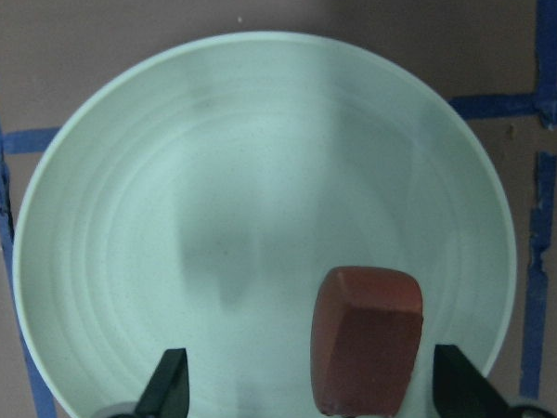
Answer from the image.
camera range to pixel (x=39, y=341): 17.4 centimetres
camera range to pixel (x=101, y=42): 17.7 centimetres
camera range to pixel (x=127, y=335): 19.4 centimetres
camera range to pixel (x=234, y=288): 19.8 centimetres
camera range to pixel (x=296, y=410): 20.8 centimetres
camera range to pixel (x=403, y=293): 16.0 centimetres
